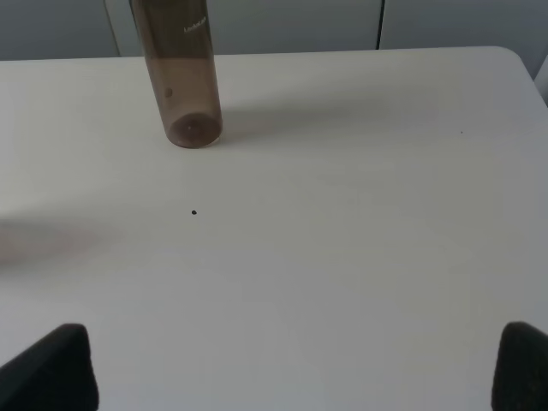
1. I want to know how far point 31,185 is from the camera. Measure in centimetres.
About 52.6 cm.
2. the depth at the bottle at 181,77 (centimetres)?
About 49.6 cm.
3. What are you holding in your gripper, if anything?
Nothing, the gripper is empty
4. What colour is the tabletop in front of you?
White
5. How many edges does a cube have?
A cube has twelve edges.
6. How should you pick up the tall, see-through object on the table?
Grip its sides gently and keep it upright
